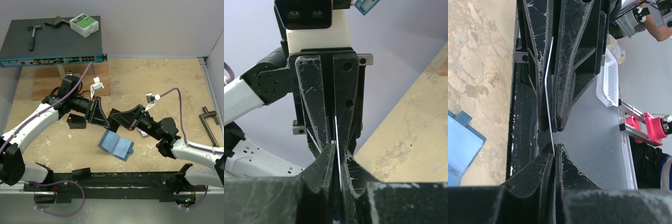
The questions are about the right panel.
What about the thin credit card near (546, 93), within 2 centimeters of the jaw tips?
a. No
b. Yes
a
